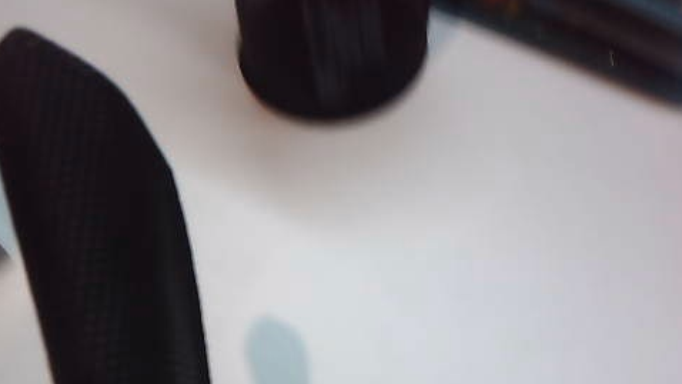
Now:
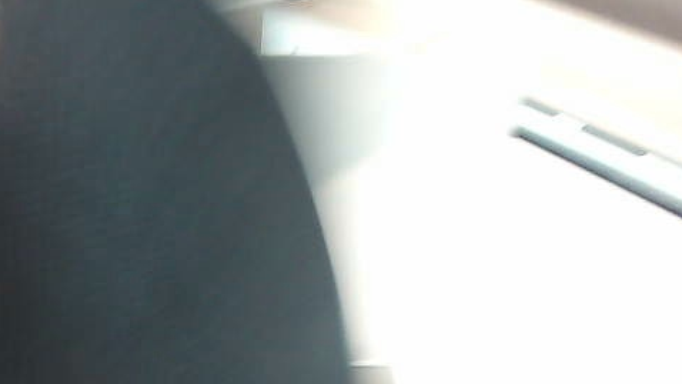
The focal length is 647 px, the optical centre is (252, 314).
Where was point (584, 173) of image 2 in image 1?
out of view
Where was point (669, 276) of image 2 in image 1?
out of view
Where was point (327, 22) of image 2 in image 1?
out of view
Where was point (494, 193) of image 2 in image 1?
out of view
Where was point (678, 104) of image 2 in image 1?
out of view
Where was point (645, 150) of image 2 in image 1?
out of view
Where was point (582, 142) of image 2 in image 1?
out of view
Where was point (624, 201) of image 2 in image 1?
out of view
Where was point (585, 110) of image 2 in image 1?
out of view
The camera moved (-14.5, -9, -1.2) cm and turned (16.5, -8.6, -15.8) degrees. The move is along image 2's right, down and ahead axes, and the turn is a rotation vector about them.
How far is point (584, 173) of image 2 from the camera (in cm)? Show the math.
In image 1: out of view, so can't triangulate
Depth: about 46.6 cm
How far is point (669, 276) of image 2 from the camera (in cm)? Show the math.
In image 1: out of view, so can't triangulate
Depth: about 39.5 cm
